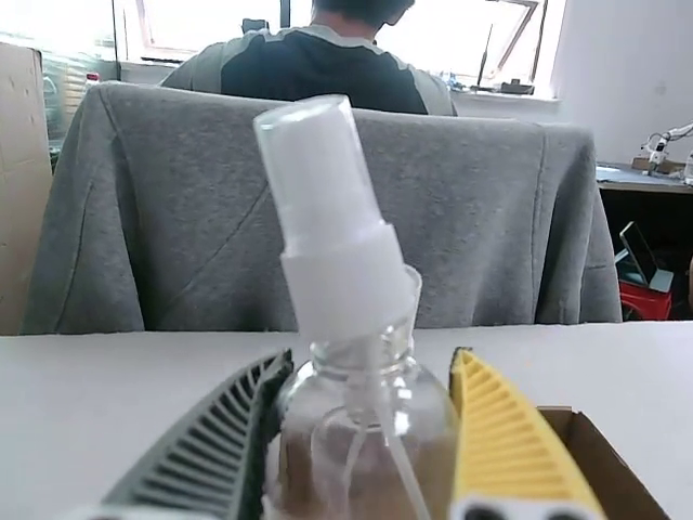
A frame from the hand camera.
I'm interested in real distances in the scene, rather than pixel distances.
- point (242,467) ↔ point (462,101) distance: 2625 mm
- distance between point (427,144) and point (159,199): 244 mm
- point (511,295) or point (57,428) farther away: Point (511,295)
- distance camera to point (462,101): 2512 mm
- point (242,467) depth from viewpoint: 113 mm
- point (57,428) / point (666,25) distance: 3053 mm
